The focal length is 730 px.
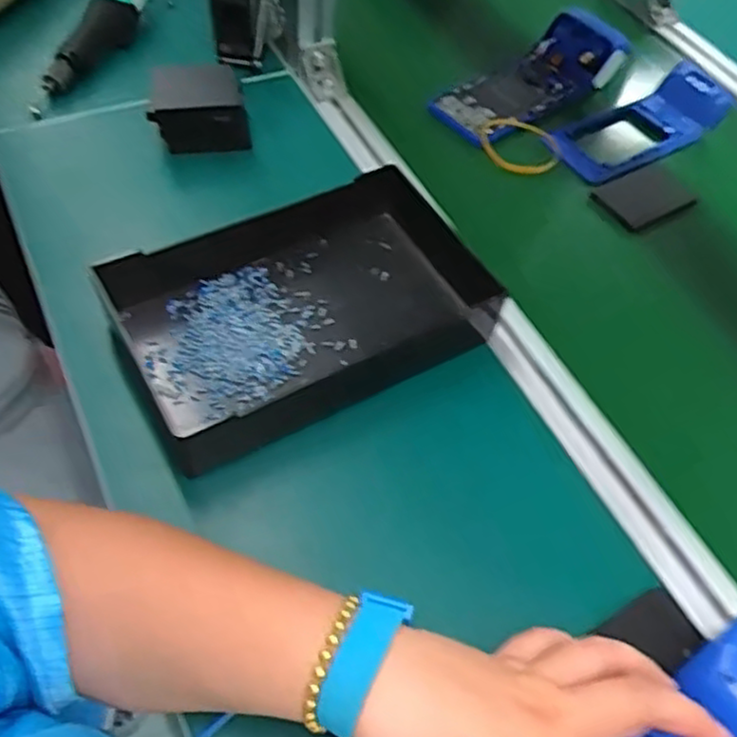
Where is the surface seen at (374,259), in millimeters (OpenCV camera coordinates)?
(5, -88, 597)

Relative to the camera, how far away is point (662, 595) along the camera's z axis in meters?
0.455

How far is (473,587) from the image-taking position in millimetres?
482

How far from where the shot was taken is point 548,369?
0.572 meters

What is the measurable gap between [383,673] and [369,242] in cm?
36.8

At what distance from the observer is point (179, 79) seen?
0.658 m

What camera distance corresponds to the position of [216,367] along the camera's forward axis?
0.524 meters

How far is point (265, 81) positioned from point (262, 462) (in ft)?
1.372

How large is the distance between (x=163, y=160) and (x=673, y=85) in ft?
1.702

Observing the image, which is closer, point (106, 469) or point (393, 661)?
point (393, 661)

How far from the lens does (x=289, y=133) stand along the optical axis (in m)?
0.702

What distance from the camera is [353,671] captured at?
12.82 inches

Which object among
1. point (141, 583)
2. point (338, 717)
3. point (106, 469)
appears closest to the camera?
point (338, 717)

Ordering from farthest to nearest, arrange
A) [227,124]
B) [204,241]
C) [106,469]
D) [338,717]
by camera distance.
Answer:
[227,124] > [204,241] > [106,469] > [338,717]

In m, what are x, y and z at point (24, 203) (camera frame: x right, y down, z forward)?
(-0.319, -0.152, 0.682)

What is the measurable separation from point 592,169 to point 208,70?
38.0 centimetres

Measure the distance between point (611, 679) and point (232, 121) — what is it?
524 mm

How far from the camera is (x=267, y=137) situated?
69.1 cm

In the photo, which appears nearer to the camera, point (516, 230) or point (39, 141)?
point (39, 141)

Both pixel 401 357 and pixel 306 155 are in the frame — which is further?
pixel 306 155

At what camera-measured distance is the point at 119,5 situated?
729mm

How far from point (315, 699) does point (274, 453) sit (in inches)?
7.89

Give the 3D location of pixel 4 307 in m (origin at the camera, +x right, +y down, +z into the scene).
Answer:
(-0.685, -0.115, 1.385)
